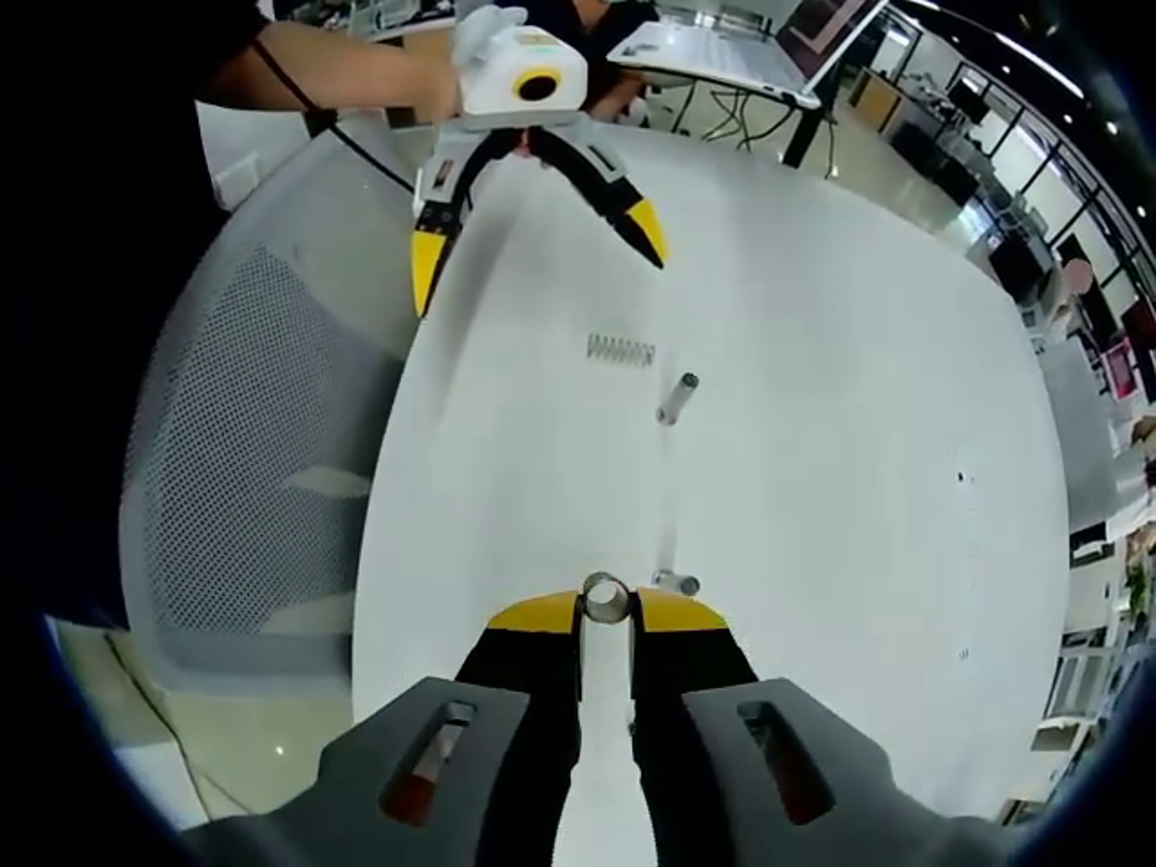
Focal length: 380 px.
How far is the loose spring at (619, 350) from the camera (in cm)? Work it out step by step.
Real size ≈ 5.3 cm
Edges: (588, 345), (654, 356)
Size in the image = √((654 - 588)² + (356 - 345)²) = 67 px
Distance = focal length × real size / size in the image = 380 × 5.3 / 67 = 30.1 cm
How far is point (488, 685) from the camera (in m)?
0.060
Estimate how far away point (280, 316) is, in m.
0.193
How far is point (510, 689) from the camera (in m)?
0.060
